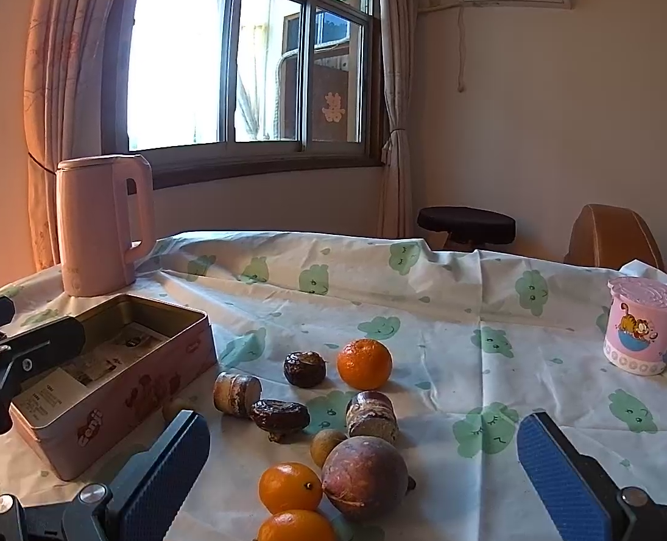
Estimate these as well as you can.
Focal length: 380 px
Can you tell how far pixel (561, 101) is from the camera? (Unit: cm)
It's about 190.0 centimeters away.

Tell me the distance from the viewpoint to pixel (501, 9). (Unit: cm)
The camera is 193.2 centimeters from pixel (501, 9).

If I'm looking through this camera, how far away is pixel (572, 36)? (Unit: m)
1.708 meters or so.

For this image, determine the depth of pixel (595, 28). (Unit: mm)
The camera is 1583 millimeters from pixel (595, 28).

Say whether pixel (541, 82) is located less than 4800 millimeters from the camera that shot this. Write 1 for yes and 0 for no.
1

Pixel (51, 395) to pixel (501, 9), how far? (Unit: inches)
Roughly 114.8 inches.

